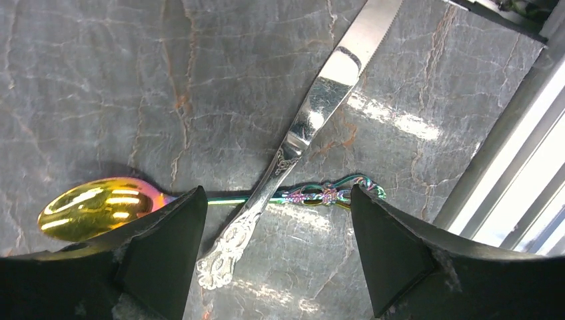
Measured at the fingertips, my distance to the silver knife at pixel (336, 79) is 7.2 centimetres.
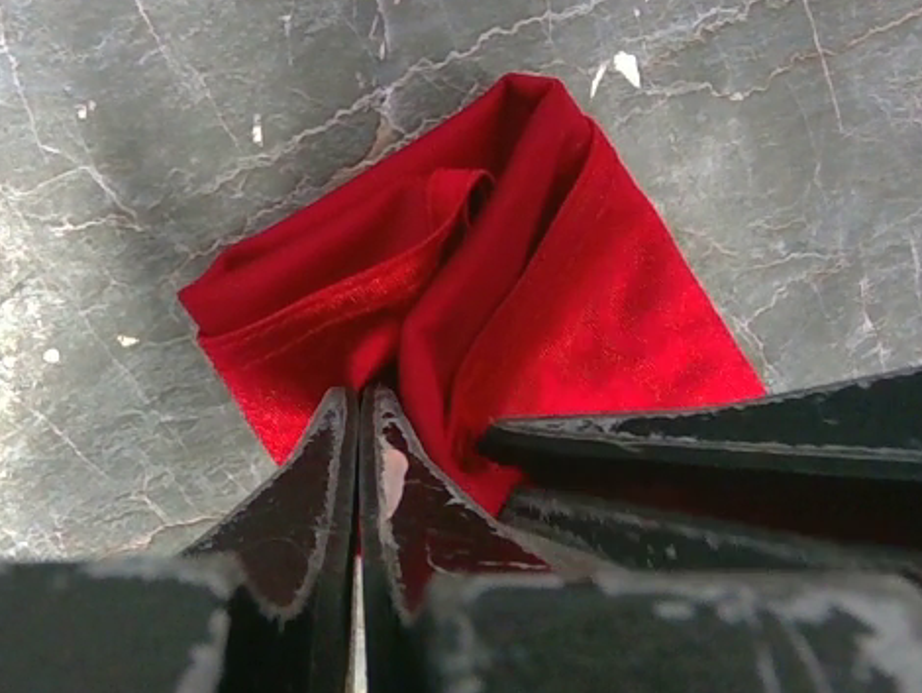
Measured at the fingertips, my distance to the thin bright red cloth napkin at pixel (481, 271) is 3.2 centimetres.
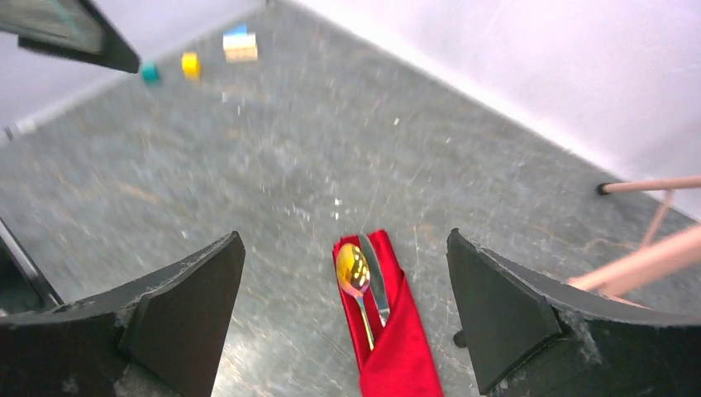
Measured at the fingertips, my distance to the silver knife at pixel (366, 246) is 36.1 centimetres.
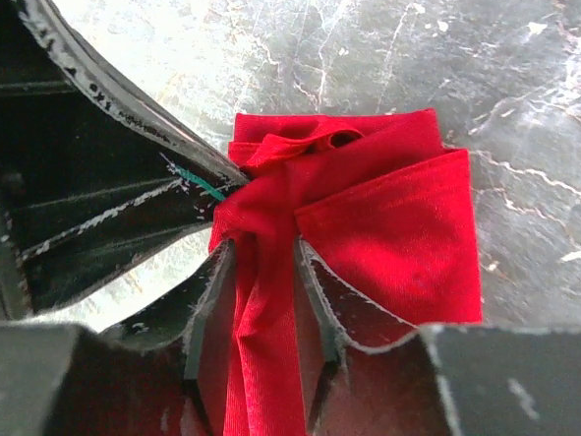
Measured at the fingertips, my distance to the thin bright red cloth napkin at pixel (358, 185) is 4.0 centimetres.
